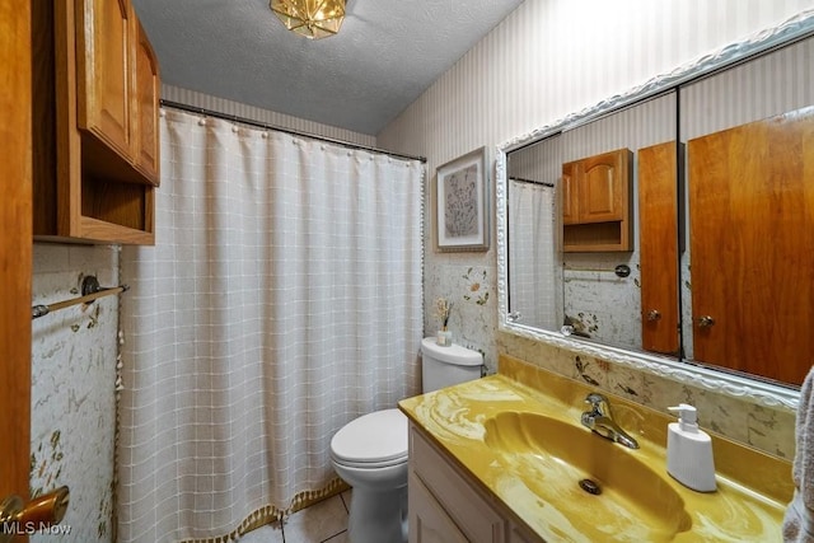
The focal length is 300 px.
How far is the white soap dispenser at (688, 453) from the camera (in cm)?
66.7
